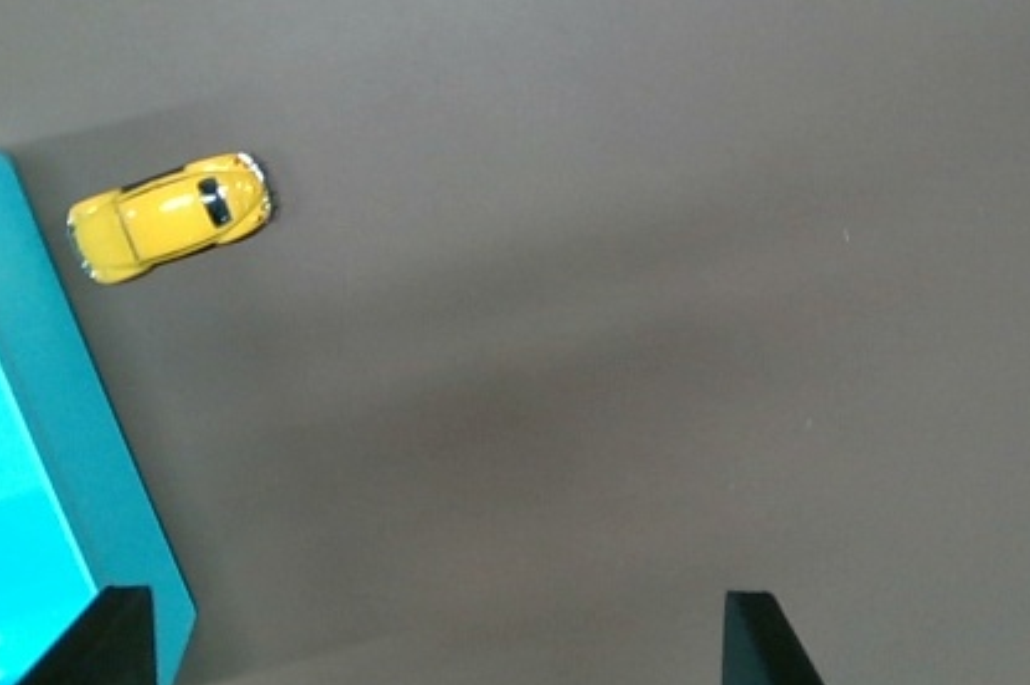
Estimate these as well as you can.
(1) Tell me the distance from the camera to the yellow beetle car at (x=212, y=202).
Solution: Approximately 49.9 cm.
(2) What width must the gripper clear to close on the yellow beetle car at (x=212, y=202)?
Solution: Approximately 4.4 cm.
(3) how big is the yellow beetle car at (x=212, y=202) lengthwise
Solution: Approximately 10.7 cm.
